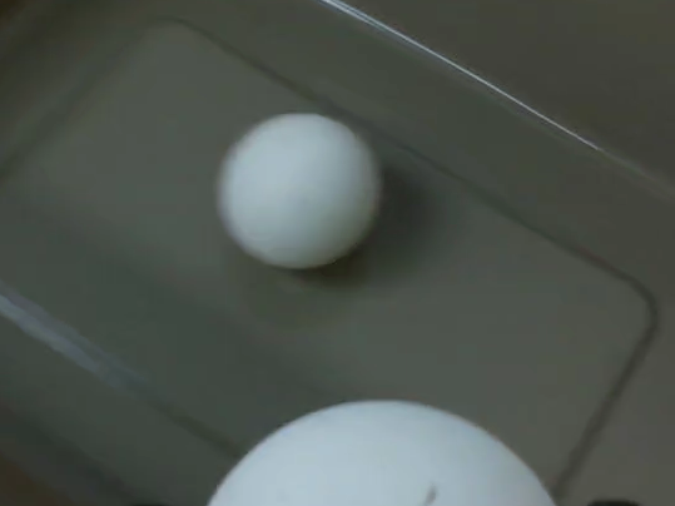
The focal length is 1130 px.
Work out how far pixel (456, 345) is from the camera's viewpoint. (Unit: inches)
Around 12.0 inches
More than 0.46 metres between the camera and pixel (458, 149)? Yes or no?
No
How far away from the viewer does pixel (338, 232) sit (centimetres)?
Around 28.9 centimetres
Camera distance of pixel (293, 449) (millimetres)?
Around 111 millimetres
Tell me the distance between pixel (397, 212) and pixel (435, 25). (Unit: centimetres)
Around 6.4 centimetres
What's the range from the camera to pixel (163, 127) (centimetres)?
Around 33.1 centimetres
